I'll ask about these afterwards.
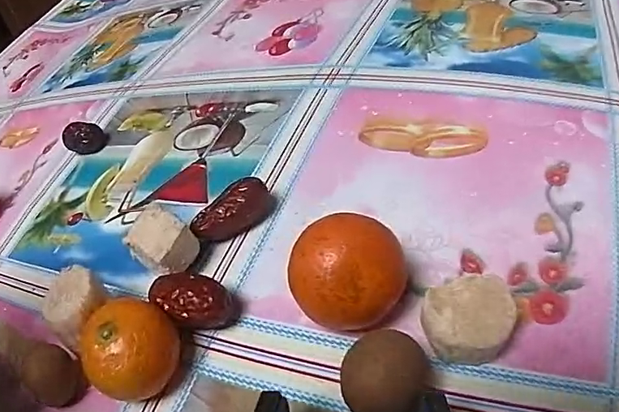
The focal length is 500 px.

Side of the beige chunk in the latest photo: right.
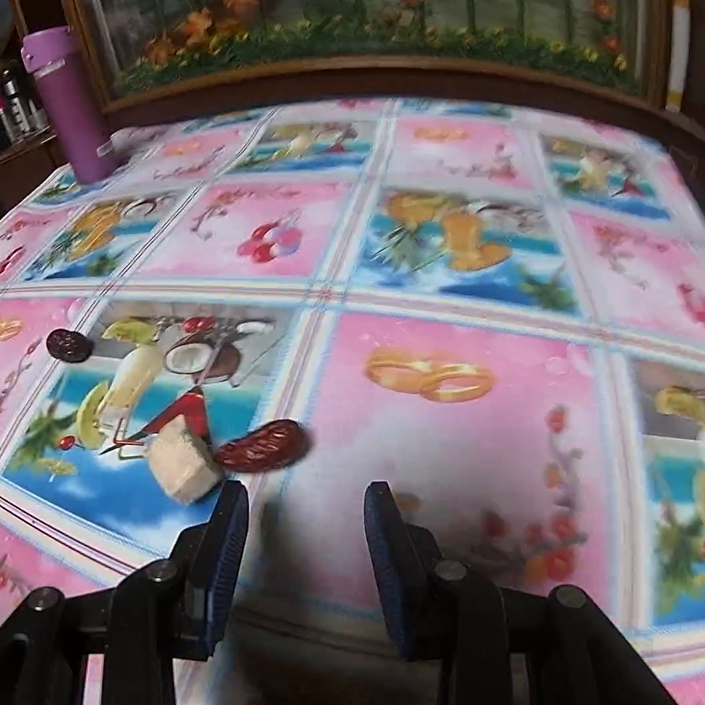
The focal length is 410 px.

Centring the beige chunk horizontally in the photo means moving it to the right.
